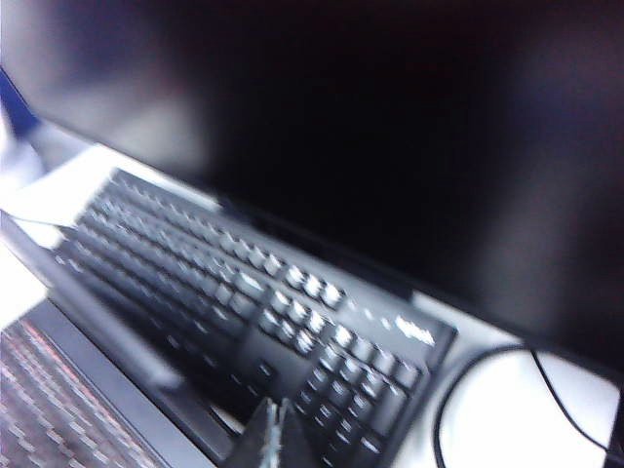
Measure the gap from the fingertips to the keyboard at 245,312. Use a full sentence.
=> The straight-line distance between the gripper tips and the keyboard at 245,312 is 313 millimetres.
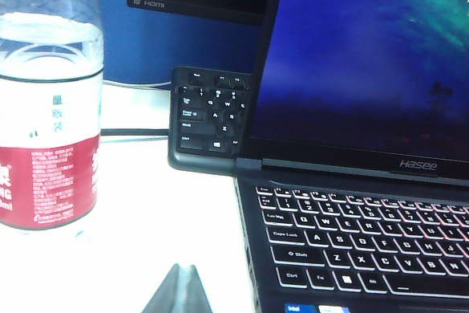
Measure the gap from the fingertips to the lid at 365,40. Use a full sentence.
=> The straight-line distance between the gripper tips and the lid at 365,40 is 256 millimetres.
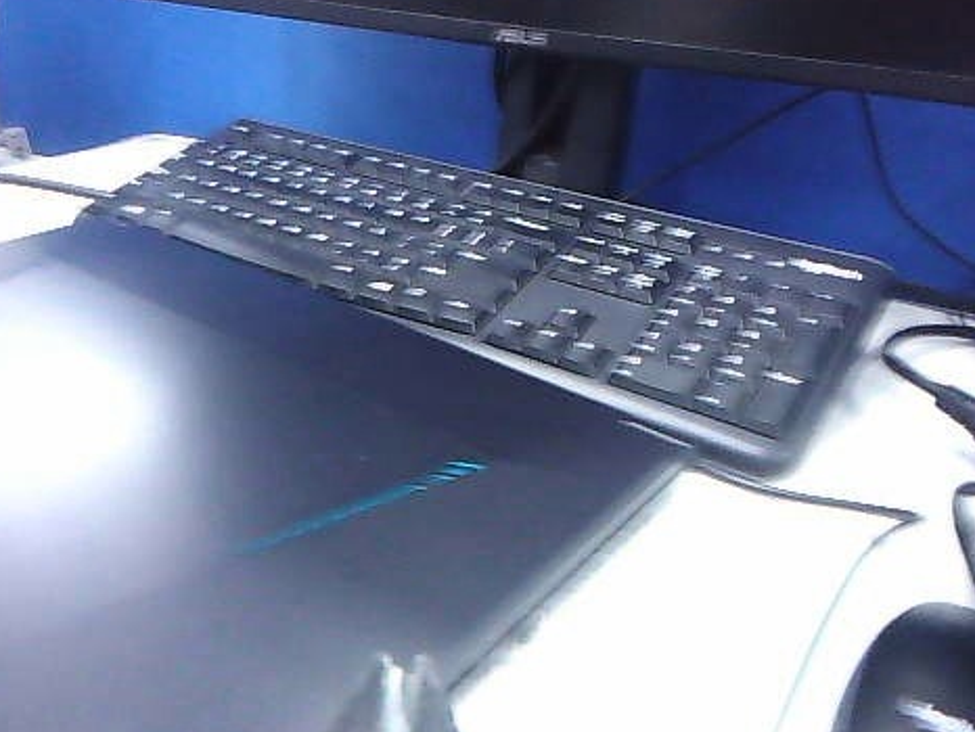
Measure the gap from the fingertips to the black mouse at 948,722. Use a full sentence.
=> The straight-line distance between the gripper tips and the black mouse at 948,722 is 177 millimetres.
